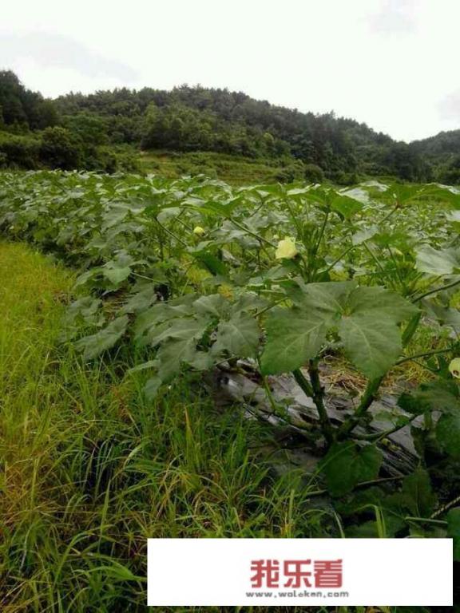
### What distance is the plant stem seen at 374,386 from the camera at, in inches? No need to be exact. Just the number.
40

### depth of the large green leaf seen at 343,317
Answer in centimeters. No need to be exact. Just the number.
98

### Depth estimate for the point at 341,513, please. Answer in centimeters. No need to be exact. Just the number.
103

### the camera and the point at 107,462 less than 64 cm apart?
nope

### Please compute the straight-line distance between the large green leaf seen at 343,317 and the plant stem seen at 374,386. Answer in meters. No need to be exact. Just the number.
0.16

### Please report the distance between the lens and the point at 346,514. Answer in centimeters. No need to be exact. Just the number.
102

